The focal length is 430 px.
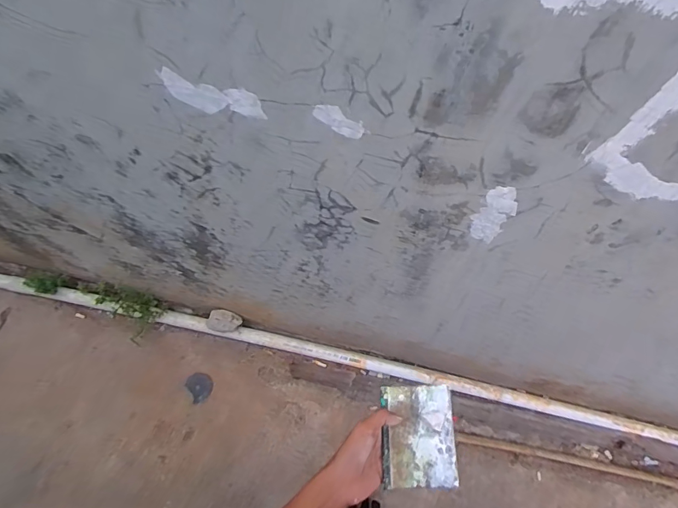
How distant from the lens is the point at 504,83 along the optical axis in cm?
41.4

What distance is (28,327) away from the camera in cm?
155.5

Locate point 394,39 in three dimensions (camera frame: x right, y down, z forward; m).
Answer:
(0.054, -0.206, 0.408)

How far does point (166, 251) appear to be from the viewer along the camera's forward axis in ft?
3.59

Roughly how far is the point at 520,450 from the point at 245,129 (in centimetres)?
131.8

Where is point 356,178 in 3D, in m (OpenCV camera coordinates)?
(0.026, -0.108, 0.610)

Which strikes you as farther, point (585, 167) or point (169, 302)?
point (169, 302)

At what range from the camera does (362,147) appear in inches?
21.85

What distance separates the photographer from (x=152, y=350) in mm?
1506

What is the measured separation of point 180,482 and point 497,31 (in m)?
1.53

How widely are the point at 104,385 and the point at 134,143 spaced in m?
1.11

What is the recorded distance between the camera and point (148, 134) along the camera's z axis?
66.8 centimetres

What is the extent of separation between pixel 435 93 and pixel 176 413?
1.40m

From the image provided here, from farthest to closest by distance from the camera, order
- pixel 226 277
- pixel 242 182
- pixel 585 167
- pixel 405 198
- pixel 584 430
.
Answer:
pixel 584 430
pixel 226 277
pixel 242 182
pixel 405 198
pixel 585 167

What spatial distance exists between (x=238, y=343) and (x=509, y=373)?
34.75 inches

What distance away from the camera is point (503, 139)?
477 mm

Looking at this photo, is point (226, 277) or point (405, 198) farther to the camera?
point (226, 277)

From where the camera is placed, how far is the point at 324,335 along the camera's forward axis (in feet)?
4.55

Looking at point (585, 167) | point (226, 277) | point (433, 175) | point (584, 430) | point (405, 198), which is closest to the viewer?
point (585, 167)

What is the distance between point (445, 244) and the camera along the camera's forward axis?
2.336 ft

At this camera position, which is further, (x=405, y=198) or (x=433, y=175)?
(x=405, y=198)

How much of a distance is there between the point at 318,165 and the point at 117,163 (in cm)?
38.3

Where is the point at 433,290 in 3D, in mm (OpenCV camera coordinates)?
(195, 76, 873)
